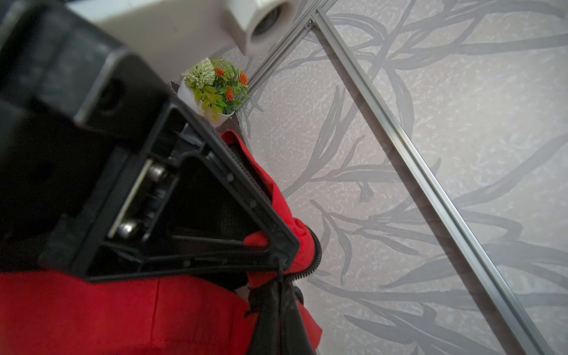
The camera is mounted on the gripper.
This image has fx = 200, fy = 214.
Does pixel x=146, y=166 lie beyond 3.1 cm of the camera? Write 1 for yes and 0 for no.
1
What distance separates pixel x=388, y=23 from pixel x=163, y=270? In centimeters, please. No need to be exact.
roughly 65 cm
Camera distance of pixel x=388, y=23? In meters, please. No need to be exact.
roughly 0.49 m
